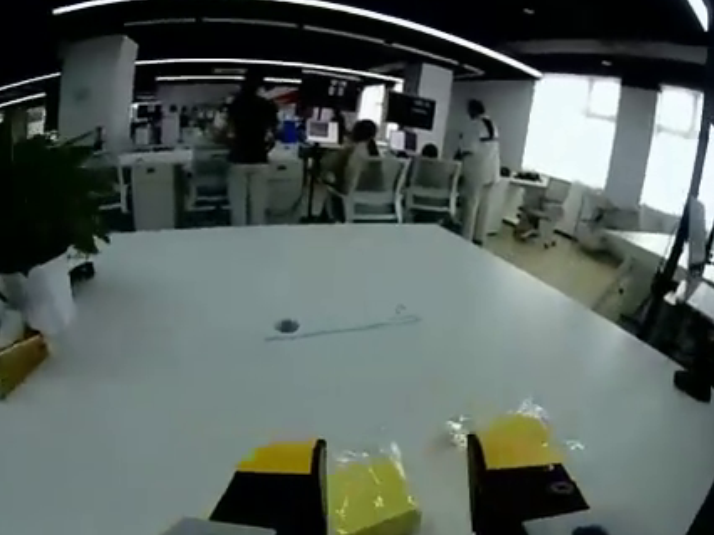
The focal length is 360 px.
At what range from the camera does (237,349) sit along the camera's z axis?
0.508 meters

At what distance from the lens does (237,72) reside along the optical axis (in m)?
5.628

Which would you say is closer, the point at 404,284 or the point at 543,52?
the point at 404,284

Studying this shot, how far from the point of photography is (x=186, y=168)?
2.947m

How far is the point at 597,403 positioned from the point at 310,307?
1.714 ft

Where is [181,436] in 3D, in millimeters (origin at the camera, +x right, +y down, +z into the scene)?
(-205, 189, 336)

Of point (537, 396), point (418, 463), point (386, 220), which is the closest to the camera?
point (418, 463)

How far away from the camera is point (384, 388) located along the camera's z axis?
1.514 feet

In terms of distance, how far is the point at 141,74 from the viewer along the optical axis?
16.094 ft

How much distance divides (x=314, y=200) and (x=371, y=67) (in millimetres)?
4524

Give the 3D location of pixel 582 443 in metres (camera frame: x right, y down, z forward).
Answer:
(0.290, 0.233, 0.354)

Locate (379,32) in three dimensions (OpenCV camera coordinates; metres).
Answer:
(0.262, -3.785, 4.821)

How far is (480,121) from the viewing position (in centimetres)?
338.4

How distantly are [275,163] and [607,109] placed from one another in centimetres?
461.8

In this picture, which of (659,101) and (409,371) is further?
(659,101)

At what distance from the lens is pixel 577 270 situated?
3444 mm

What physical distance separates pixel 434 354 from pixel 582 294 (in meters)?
2.991

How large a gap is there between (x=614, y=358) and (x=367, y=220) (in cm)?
241.3

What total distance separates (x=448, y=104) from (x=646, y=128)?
3.969 meters

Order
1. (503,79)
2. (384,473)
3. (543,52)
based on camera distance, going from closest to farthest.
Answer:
(384,473) → (543,52) → (503,79)

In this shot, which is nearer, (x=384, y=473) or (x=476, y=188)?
(x=384, y=473)

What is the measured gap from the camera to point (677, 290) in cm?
65.1

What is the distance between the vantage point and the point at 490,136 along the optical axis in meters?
3.315
